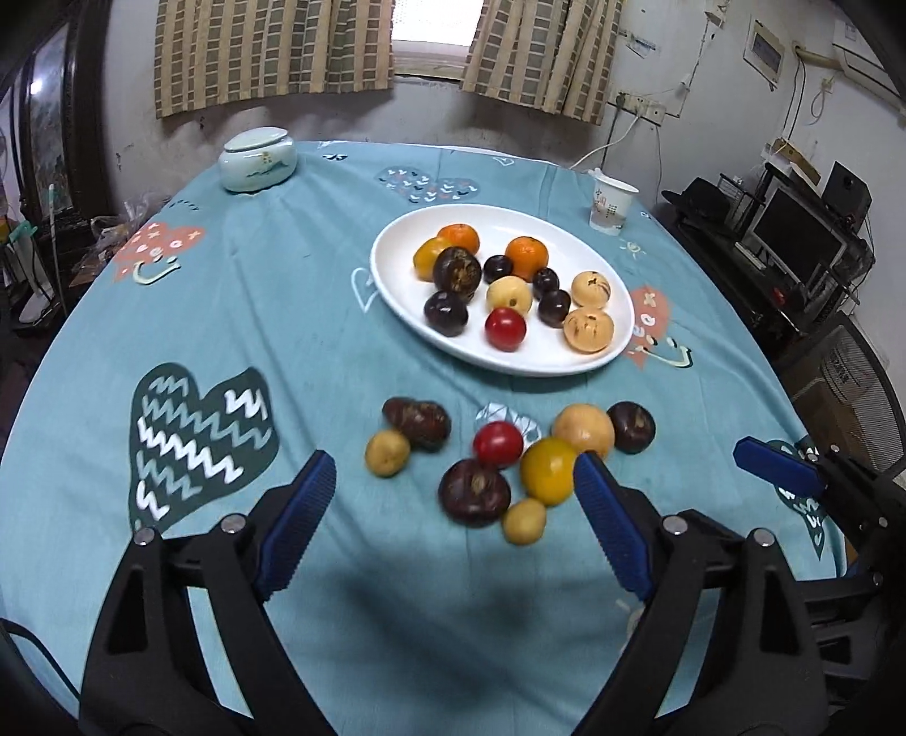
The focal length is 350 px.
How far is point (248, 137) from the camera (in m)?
0.396
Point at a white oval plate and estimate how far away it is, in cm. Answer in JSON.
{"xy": [545, 354], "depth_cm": 28.5}
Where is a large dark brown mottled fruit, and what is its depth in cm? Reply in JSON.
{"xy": [426, 423], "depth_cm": 19.9}
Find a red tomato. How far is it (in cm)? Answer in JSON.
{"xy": [498, 440], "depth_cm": 20.7}
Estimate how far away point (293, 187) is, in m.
0.442
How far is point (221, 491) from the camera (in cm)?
17.0
